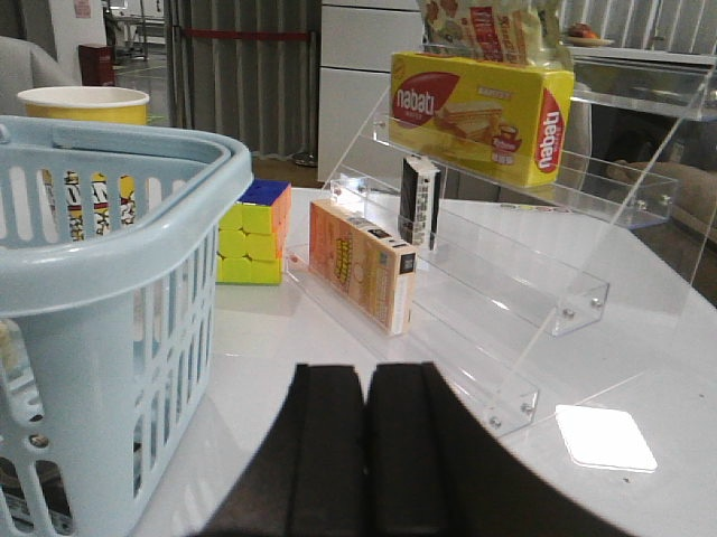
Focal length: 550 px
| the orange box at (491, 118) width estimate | 9.1 centimetres |
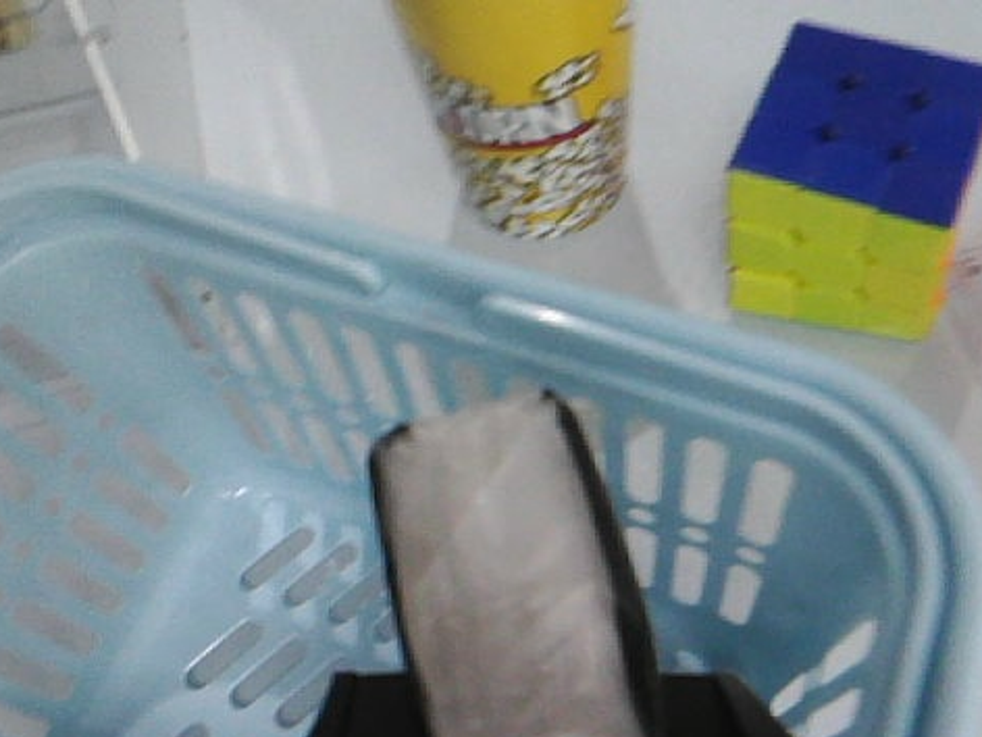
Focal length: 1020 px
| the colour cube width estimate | 8.5 centimetres |
